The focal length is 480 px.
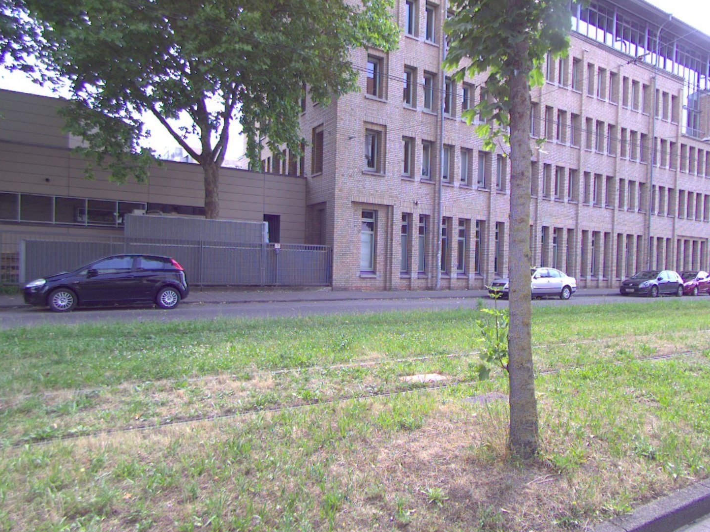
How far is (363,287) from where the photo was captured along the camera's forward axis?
2199 centimetres

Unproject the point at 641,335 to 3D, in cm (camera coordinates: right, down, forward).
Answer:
(578, 133, 955)

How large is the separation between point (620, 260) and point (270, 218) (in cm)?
2336

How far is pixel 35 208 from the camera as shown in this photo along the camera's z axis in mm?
22366

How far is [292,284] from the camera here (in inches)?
803

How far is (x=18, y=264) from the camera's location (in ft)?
52.3

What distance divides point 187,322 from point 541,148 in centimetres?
814

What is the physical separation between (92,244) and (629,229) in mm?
32135

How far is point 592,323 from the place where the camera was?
1093cm

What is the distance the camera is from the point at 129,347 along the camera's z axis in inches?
270

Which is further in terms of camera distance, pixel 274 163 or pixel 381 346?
pixel 274 163

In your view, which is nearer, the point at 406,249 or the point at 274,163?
the point at 406,249

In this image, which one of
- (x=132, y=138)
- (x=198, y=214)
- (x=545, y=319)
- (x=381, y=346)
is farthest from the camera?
(x=198, y=214)

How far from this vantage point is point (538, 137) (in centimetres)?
327

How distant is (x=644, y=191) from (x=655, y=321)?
26.0 metres

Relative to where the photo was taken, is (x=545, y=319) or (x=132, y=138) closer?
(x=545, y=319)

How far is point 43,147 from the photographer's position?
18667 millimetres

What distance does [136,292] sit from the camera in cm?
1337

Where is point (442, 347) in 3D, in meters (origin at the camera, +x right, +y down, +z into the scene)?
(1.42, 1.27, 7.81)

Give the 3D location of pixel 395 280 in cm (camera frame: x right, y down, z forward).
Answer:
(197, 70, 2306)

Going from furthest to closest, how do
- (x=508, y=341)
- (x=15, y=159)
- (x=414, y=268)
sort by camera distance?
(x=414, y=268)
(x=15, y=159)
(x=508, y=341)

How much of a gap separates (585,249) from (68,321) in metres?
28.8

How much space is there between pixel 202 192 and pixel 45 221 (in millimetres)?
5822
